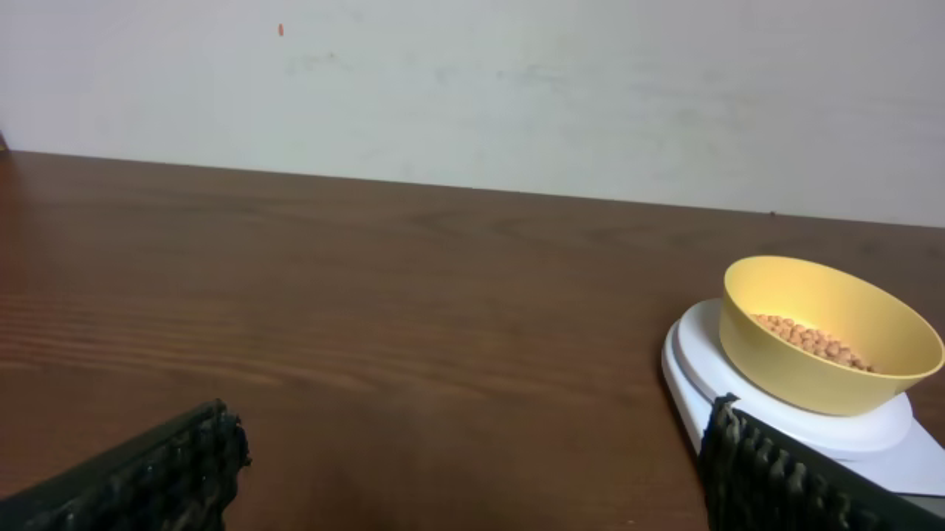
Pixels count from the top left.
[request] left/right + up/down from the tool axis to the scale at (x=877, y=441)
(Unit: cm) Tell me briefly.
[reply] Correction is 23.3cm right and 14.1cm down.
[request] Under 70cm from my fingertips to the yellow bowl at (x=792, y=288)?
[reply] yes
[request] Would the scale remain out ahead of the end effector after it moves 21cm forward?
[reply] no
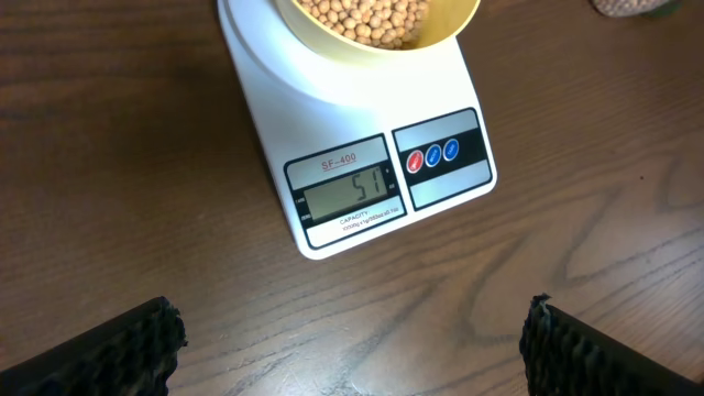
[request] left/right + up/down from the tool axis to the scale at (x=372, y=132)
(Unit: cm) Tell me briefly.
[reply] Correction is 1.1cm right and 1.0cm up.
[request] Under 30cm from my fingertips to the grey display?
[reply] yes
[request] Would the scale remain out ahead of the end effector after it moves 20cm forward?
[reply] no
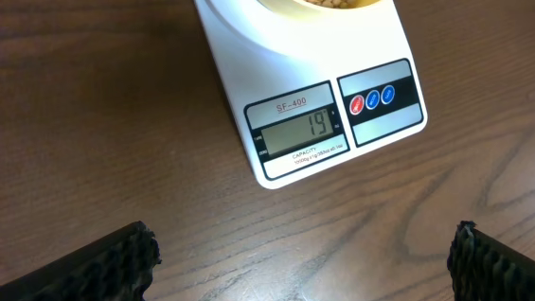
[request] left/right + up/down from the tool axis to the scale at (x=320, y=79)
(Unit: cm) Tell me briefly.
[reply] Correction is 1.1cm right and 1.1cm up.
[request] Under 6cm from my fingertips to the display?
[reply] no
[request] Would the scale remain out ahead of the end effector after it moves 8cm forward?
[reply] yes
